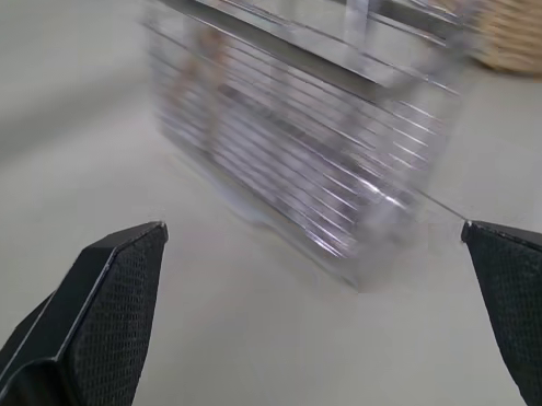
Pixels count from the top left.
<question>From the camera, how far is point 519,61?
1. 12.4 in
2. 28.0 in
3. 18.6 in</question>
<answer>3.</answer>
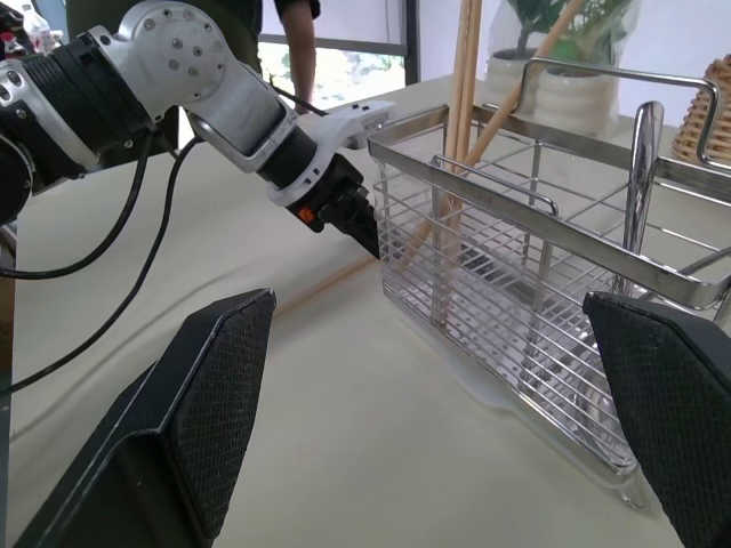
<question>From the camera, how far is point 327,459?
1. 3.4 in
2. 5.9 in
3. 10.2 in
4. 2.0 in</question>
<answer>3.</answer>
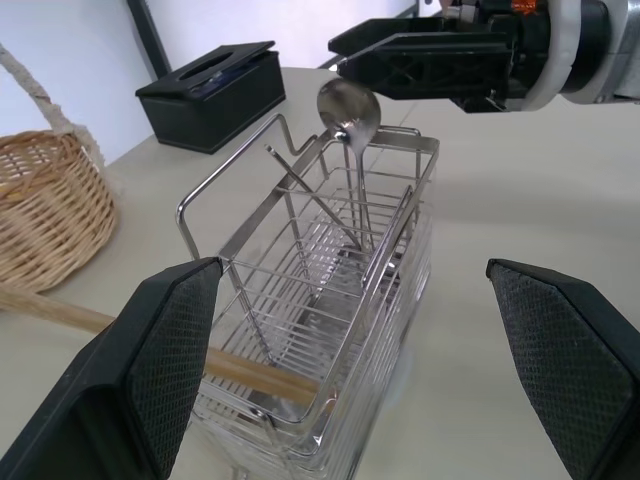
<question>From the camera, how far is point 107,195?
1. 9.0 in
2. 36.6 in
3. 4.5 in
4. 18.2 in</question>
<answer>4.</answer>
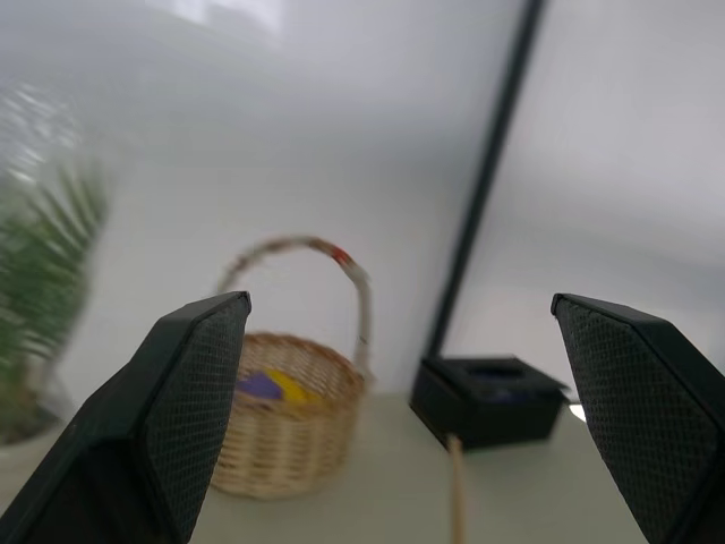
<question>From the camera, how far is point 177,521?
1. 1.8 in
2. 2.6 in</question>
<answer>2.</answer>
